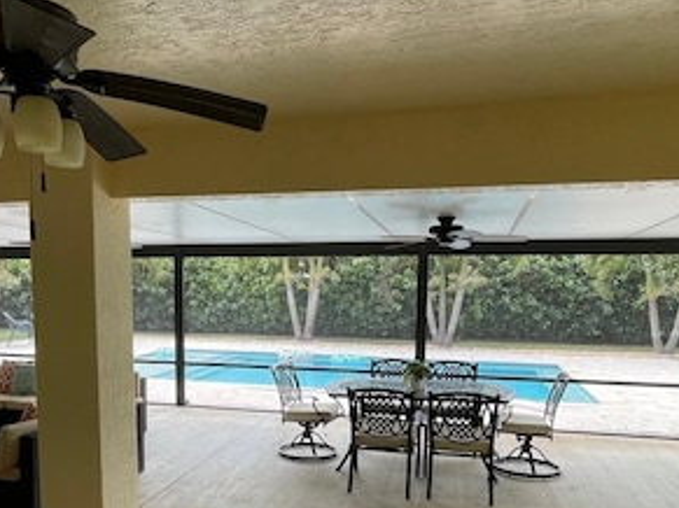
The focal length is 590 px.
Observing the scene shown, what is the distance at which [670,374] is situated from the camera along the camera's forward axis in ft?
36.0

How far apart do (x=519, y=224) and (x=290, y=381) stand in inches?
105

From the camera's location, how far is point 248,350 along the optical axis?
35.8 ft

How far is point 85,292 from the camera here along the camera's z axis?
3148mm

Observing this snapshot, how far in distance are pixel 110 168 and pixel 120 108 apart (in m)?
0.47

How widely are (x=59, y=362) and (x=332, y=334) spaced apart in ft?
27.1

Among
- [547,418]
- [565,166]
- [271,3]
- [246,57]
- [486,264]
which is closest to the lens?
[271,3]

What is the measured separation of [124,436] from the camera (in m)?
3.33

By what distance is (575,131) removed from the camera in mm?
2853

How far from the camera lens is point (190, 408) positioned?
24.5 ft

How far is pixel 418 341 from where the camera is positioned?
23.7 ft

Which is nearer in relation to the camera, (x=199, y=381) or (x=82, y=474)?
(x=82, y=474)

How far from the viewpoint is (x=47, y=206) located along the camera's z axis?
3214 millimetres

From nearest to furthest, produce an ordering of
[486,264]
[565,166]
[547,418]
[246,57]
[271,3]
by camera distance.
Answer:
[271,3]
[246,57]
[565,166]
[547,418]
[486,264]

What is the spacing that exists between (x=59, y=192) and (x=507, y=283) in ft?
29.4

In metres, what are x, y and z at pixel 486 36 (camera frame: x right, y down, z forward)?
(0.48, -0.71, 2.21)

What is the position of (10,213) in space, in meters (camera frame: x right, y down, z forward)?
(-2.95, -0.32, 5.11)

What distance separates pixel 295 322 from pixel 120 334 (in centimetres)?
776

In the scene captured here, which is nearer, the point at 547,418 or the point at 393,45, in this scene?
the point at 393,45

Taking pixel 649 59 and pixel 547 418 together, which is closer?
pixel 649 59

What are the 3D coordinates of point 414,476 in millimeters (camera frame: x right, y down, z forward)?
(628, 1962, 4892)

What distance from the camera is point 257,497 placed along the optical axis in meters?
4.18

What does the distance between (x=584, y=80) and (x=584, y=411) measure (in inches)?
293
